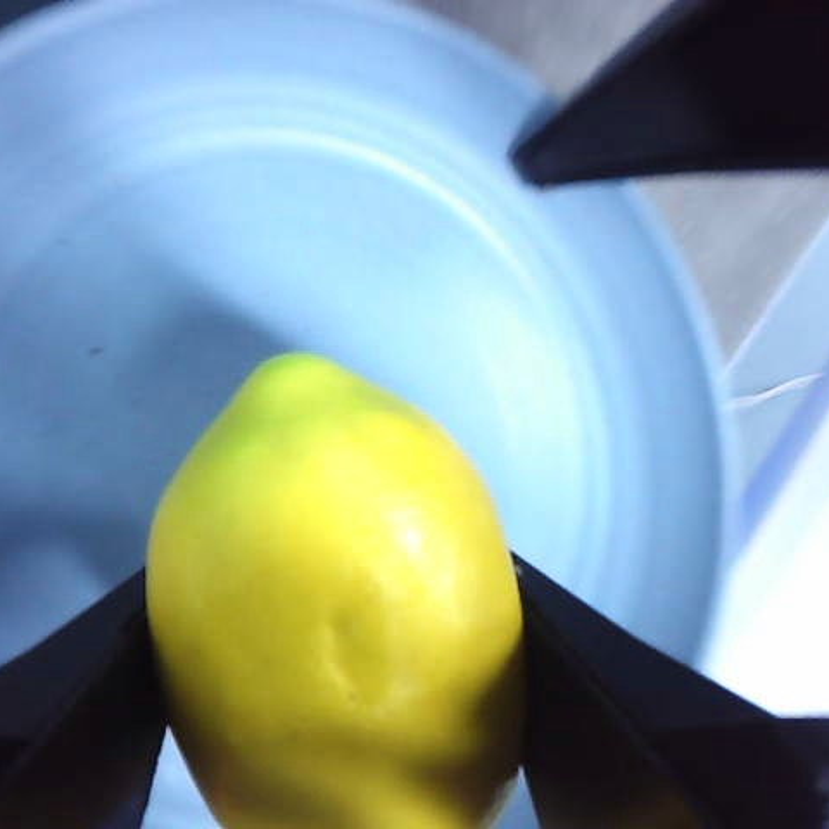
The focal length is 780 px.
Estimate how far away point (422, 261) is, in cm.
20.1
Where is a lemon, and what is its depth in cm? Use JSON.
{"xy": [334, 605], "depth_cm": 9.5}
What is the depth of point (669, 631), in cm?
19.9
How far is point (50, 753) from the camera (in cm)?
8.0
